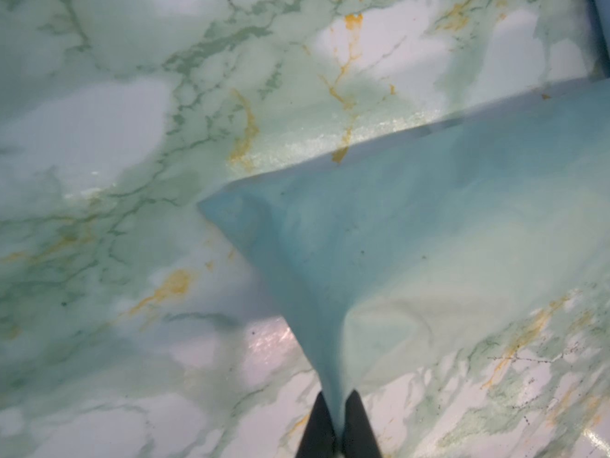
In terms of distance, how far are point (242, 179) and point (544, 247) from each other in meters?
0.097

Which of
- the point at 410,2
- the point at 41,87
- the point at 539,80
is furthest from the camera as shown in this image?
the point at 539,80

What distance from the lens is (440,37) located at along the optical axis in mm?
113

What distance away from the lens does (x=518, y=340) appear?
169mm

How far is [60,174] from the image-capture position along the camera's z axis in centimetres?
8.9

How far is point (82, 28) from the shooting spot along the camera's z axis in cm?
8.4

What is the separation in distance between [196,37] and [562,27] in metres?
0.154

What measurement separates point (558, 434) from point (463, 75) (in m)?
0.248

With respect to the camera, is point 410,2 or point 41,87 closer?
point 41,87

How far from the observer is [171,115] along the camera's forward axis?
0.094 meters

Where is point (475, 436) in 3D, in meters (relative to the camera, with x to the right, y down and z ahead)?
(0.103, 0.116, 0.177)

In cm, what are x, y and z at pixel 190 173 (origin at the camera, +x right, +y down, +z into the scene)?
(-3.5, -1.6, 9.9)

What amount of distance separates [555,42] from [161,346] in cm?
19.8

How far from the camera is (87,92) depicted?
87mm

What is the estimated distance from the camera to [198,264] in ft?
0.346

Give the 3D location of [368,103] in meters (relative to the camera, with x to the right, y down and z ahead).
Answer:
(0.023, -0.042, 0.111)

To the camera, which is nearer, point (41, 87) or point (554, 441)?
point (41, 87)

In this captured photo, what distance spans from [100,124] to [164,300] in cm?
5.2

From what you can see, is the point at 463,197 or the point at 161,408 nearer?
the point at 463,197

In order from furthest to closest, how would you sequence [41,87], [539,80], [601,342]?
[601,342], [539,80], [41,87]

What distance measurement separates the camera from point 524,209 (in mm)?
86

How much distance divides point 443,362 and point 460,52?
0.134 metres

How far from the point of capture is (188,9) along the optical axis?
0.293 ft
